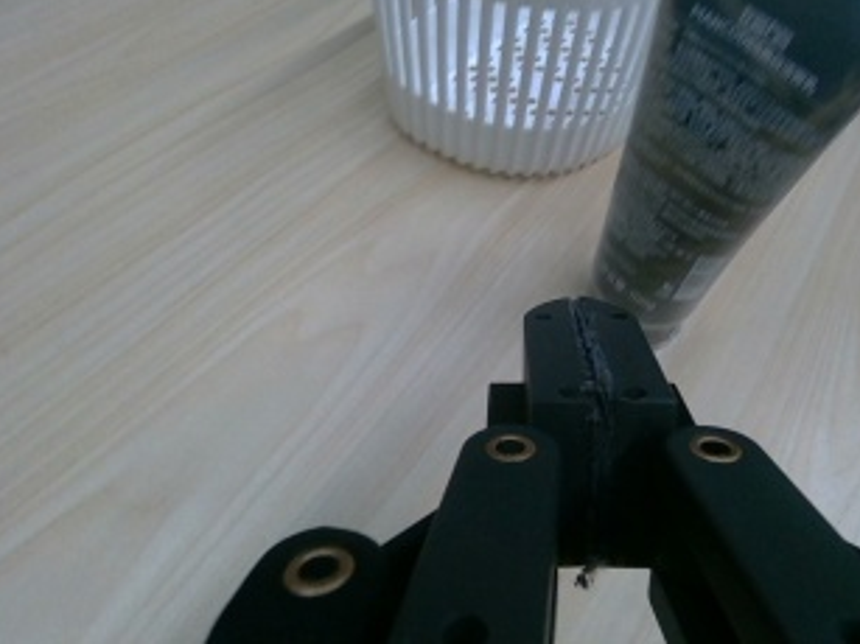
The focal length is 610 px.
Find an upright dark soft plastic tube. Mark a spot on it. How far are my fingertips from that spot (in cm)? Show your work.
Where the fingertips would meet: at (573, 348), depth ≈ 11.4 cm
Upright dark soft plastic tube: at (740, 127), depth ≈ 14.3 cm
Forward = object depth − fingertip depth = 14.3 − 11.4 = 2.9 cm
Right of the fingertips ≈ 4.2 cm
Down from the fingertips ≈ -5.0 cm
Total distance = √(forward² + right² + down²) = √(2.9² + 4.2² + (-5.0)²) = 7.1 cm
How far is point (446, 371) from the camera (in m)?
0.214
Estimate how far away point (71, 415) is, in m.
0.189
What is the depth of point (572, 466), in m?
0.081
